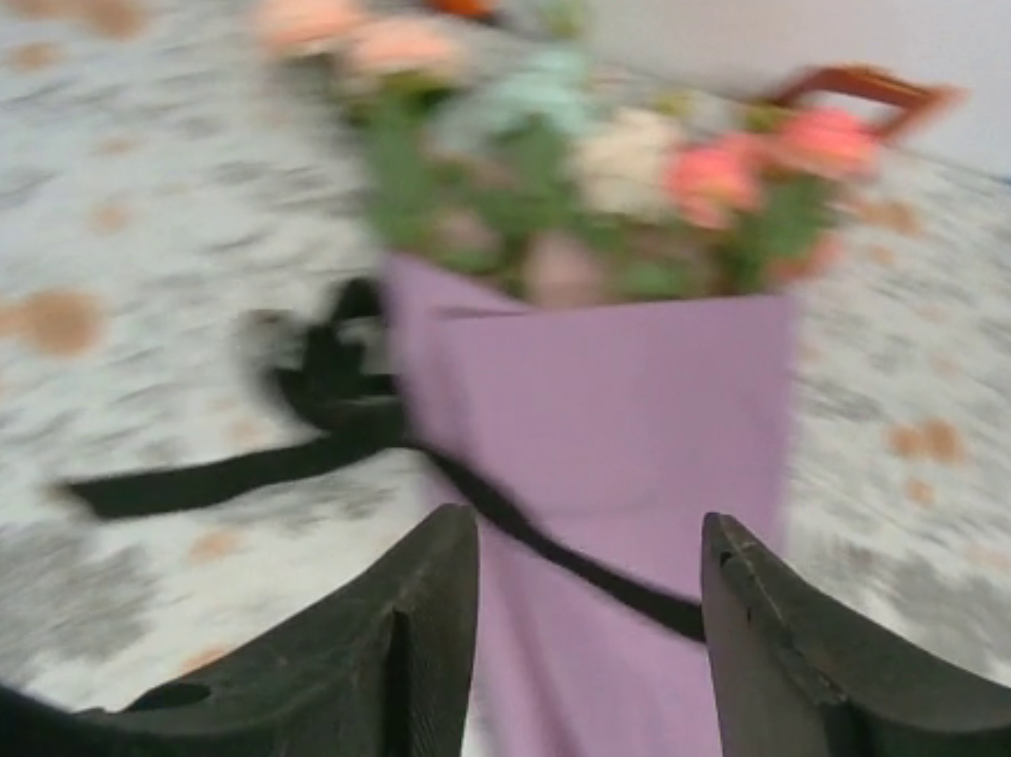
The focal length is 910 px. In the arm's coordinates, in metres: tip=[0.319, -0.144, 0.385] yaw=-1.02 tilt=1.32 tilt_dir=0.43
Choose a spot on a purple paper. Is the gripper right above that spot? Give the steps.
Purple paper: at (631, 421)
Where the gripper would land: (277, 722)
Error right in the picture ≈ 0.180 m
Error up in the picture ≈ 0.183 m
Picture right, in the arm's axes = (cos(yaw), sin(yaw)) = (cos(-1.02), sin(-1.02)) = (0.523, -0.852)
Picture up, in the arm's axes = (-sin(yaw), cos(yaw)) = (0.852, 0.523)
Move = error right * picture right + error up * picture up = 0.180 * (0.523, -0.852) + 0.183 * (0.852, 0.523) = (0.250, -0.058) m
Goal = tip + move = (0.319, -0.144) + (0.250, -0.058) = (0.569, -0.202) m
Length of the move = sqrt(0.250^2 + (-0.058)^2) = 0.257 m
Lined up (within 0.02 m)? 0.257 >= 0.02, so no
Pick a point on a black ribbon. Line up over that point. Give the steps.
Black ribbon: at (315, 365)
Where the gripper would land: (277, 722)
Error right in the picture ≈ -0.007 m (measured in the arm's xy plane; from this camera angle, the point appears right of the landing spot)
Error up in the picture ≈ 0.195 m
Picture right, in the arm's axes = (cos(yaw), sin(yaw)) = (cos(-1.02), sin(-1.02)) = (0.523, -0.852)
Picture up, in the arm's axes = (-sin(yaw), cos(yaw)) = (0.852, 0.523)
Move = error right * picture right + error up * picture up = -0.007 * (0.523, -0.852) + 0.195 * (0.852, 0.523) = (0.162, 0.108) m
Goal = tip + move = (0.319, -0.144) + (0.162, 0.108) = (0.481, -0.036) m
Length of the move = sqrt(0.162^2 + 0.108^2) = 0.195 m
Lined up before the move (within 0.02 m)? 0.195 >= 0.02, so no
